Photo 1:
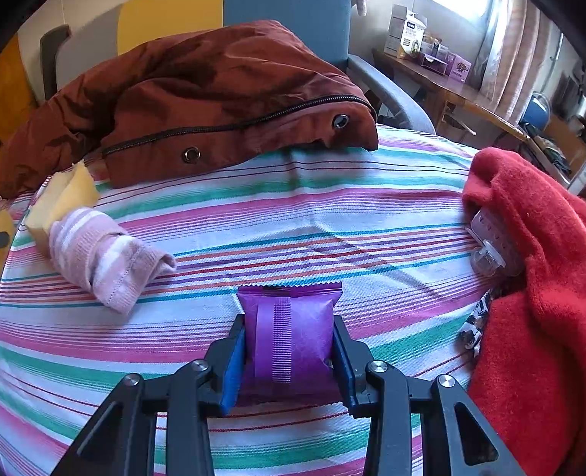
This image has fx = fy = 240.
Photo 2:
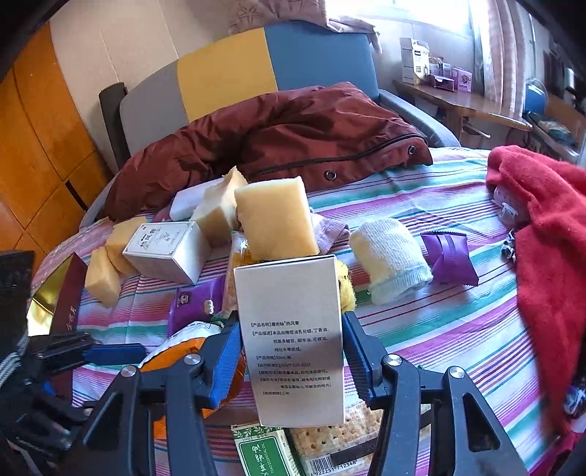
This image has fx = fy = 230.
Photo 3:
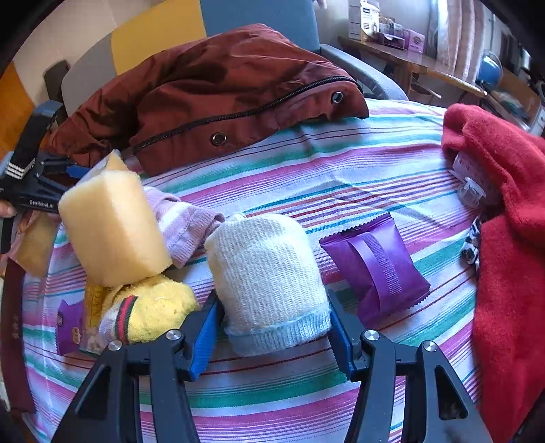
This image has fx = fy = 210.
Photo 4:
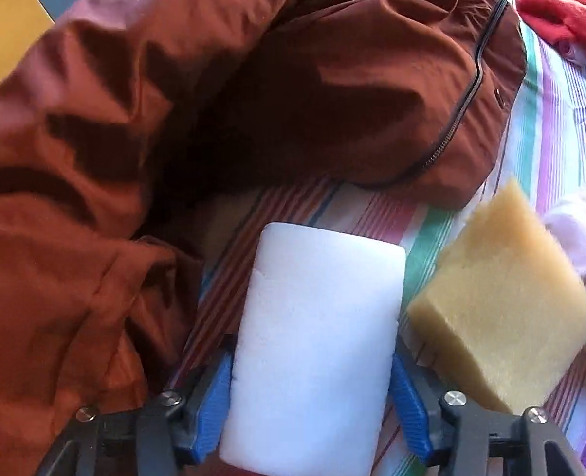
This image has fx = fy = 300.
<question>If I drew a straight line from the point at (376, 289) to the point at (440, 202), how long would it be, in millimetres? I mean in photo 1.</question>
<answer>118 millimeters</answer>
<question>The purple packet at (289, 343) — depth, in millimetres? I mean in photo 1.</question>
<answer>87 millimeters</answer>
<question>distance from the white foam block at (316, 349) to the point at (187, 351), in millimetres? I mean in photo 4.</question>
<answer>70 millimeters</answer>
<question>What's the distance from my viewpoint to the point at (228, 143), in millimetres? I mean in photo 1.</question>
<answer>180 millimeters</answer>
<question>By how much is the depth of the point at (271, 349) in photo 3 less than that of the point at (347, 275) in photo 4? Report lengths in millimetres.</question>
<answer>20 millimeters</answer>
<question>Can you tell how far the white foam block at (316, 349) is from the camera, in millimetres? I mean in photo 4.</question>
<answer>97 millimeters</answer>
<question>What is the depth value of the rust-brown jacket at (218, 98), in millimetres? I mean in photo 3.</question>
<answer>181 millimeters</answer>
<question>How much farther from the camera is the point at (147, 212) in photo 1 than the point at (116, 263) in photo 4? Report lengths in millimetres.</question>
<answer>75 millimeters</answer>
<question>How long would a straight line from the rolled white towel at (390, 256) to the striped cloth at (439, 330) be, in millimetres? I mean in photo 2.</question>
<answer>78 millimeters</answer>
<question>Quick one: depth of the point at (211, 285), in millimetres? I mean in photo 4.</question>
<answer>142 millimeters</answer>
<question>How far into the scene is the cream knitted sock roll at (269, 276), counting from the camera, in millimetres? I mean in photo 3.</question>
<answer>92 millimeters</answer>
